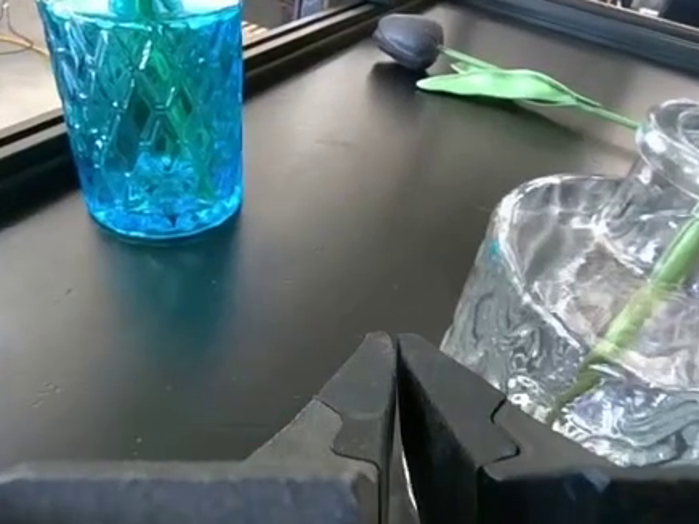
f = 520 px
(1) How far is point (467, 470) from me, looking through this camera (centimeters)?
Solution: 6.2
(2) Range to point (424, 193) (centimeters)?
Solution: 25.1
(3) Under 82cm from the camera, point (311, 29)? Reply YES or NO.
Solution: YES
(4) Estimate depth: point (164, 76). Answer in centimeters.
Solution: 16.6
